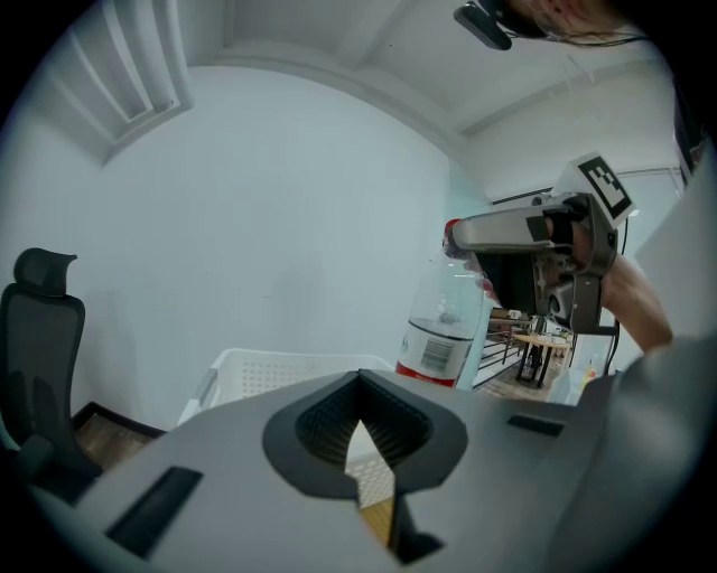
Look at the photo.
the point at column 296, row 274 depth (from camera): 79 centimeters
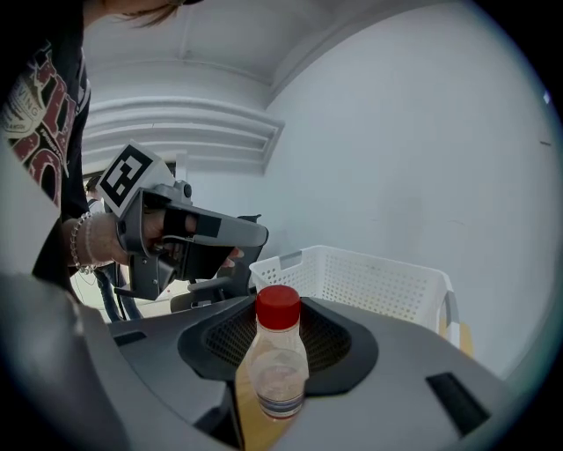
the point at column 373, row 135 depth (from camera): 58 centimeters
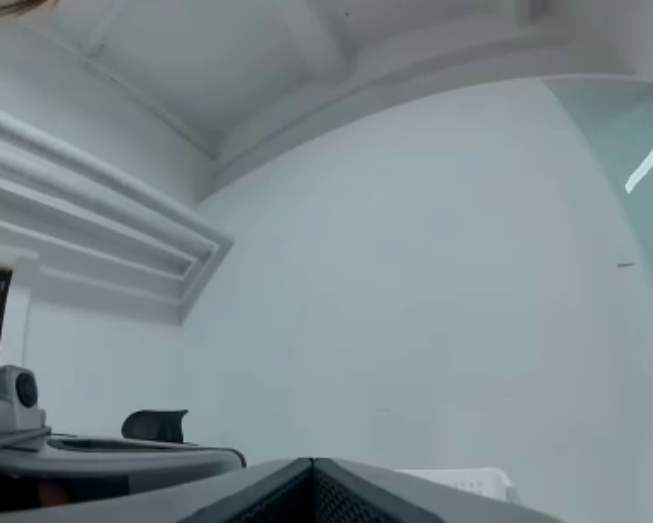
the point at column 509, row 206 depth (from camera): 97 centimeters
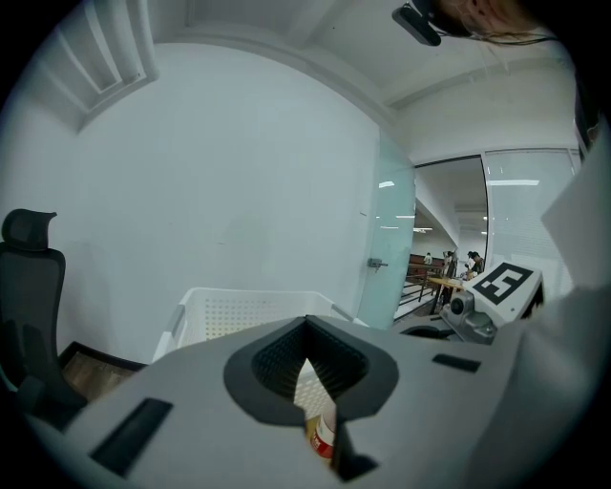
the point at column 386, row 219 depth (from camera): 126 centimeters
